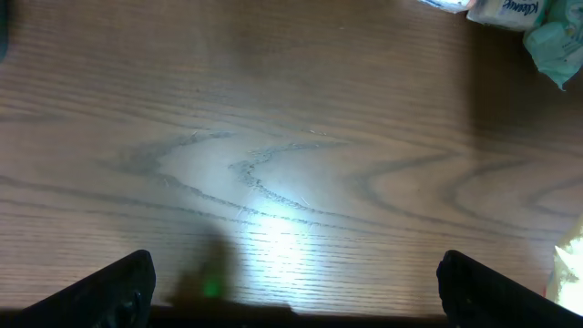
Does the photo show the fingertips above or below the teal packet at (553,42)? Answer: The fingertips appear below the teal packet at (553,42) in the photo.
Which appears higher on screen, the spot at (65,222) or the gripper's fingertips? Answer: In the camera image, the spot at (65,222) appears higher than the gripper's fingertips.
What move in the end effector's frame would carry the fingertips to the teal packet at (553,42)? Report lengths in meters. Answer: Move the gripper 0.218 meters right, 0.056 meters up and 0.195 meters forward.
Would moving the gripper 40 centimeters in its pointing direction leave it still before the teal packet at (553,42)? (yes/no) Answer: no
